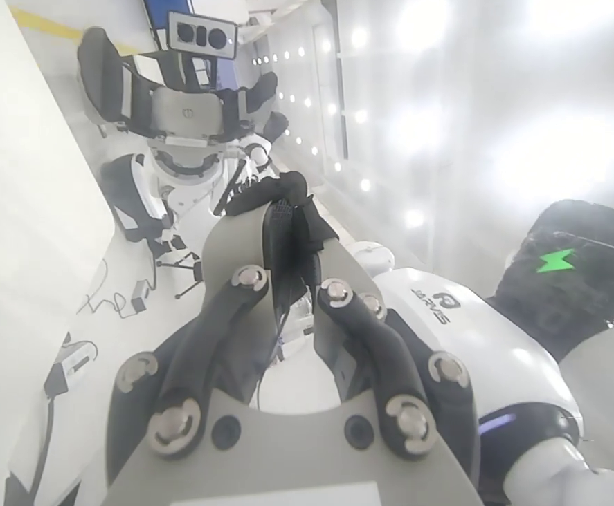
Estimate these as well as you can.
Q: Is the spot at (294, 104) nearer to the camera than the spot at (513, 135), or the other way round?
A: the spot at (513, 135)
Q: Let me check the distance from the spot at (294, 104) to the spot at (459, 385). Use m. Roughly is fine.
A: ~8.3 m
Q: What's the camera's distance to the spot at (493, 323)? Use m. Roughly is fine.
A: ~0.4 m
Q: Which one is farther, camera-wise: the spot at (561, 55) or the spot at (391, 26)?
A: the spot at (391, 26)
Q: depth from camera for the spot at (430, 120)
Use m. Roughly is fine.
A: ~4.7 m
